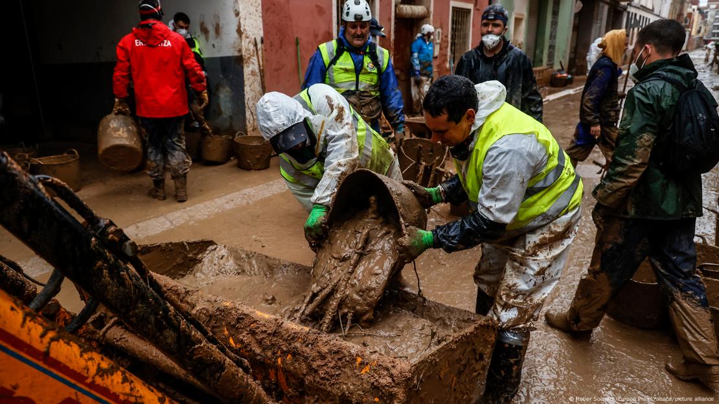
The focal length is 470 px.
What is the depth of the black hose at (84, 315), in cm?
125.4
